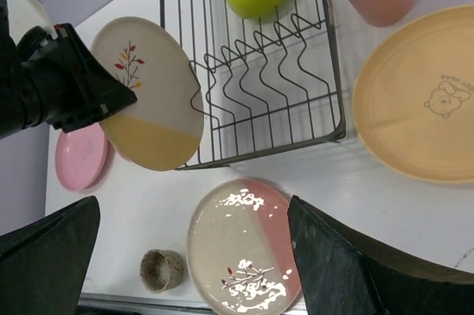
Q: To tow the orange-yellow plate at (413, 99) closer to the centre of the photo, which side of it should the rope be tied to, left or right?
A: left
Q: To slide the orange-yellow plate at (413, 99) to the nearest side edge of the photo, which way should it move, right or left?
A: right
